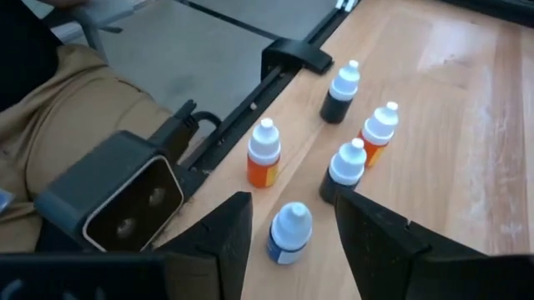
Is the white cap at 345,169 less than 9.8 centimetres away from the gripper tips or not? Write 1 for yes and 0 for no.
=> 1
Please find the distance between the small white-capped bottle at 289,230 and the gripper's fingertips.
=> I estimate 1.6 centimetres.
